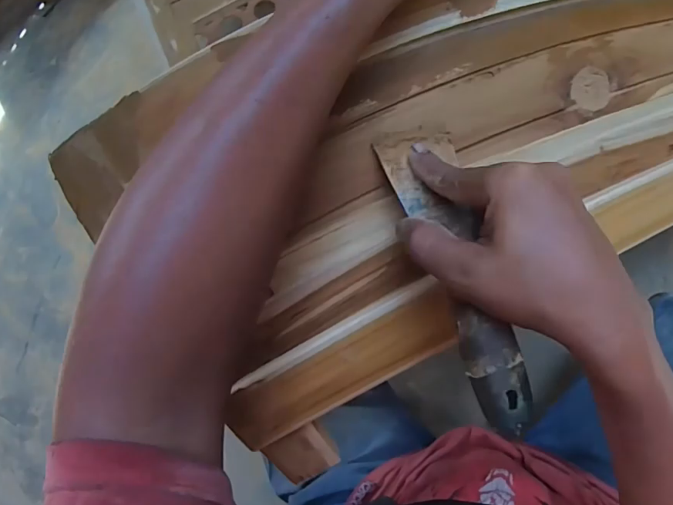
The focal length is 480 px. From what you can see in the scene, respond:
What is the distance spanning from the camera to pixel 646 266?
0.74 metres

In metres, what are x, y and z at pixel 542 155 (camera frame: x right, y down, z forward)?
(0.135, -0.071, 0.299)

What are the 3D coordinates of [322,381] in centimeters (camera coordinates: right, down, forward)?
(-1.1, 8.9, 32.5)

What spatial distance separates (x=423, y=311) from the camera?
0.32 metres

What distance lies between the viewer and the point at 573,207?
0.20 m

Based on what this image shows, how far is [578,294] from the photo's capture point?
0.19 meters

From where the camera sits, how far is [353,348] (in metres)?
0.32

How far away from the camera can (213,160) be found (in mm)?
170

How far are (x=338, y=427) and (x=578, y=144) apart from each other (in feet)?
1.25

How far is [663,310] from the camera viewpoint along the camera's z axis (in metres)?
0.48

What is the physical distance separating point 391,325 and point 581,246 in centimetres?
15.5

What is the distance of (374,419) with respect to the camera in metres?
0.52

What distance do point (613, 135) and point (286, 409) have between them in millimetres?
314

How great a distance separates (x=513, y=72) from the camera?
0.28m

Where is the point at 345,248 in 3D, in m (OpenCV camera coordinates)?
(0.006, -0.003, 0.306)
